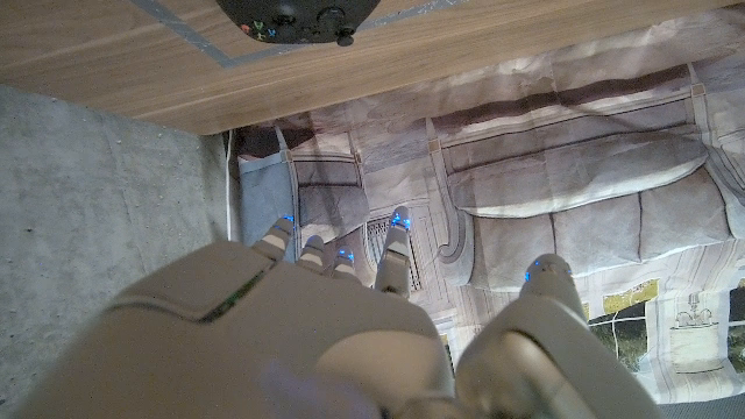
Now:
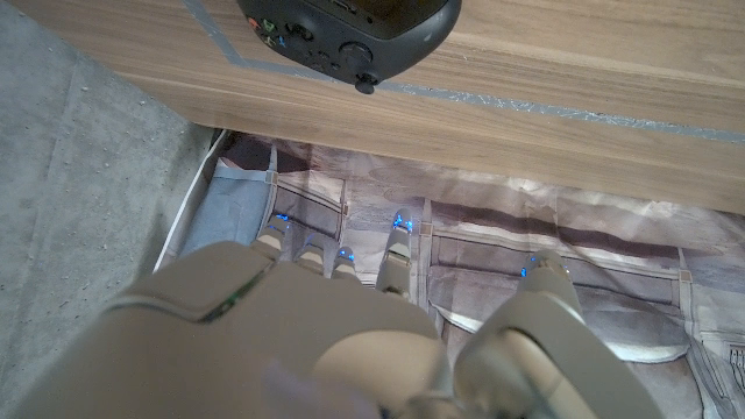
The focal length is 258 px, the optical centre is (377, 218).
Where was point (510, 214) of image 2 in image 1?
[509, 100]
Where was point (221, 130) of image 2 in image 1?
[228, 132]
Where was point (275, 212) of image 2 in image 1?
[300, 185]
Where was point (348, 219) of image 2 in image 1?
[364, 165]
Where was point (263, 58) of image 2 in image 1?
[250, 51]
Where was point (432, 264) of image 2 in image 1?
[449, 174]
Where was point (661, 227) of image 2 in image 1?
[667, 49]
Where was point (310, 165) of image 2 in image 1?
[314, 131]
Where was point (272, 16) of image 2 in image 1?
[259, 16]
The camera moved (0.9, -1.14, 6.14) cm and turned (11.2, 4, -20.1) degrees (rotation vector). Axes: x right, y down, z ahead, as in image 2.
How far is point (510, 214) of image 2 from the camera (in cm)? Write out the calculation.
In image 1: (509, 100)
Lens distortion: small, but non-square pixels can throw off triangulation
Depth by eye: about 53.8 cm
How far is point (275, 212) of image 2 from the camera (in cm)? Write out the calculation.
In image 1: (300, 185)
Lens distortion: small
Corrected for the turn = (300, 185) rotated by (-11.2, -4, 20.1) degrees = (289, 207)
Parallax in x = 289 - 275 = 14 px
Pixels from centre = 289 - 377 = -88 px
Depth = (focal length * move right - pixels from centre * move ahead) / parallax = (258 * 0.9 - (-88) * 6.14) / 14 = (232.2 - (-540.32)) / 14 = 772.52 / 14 = 55.2 cm
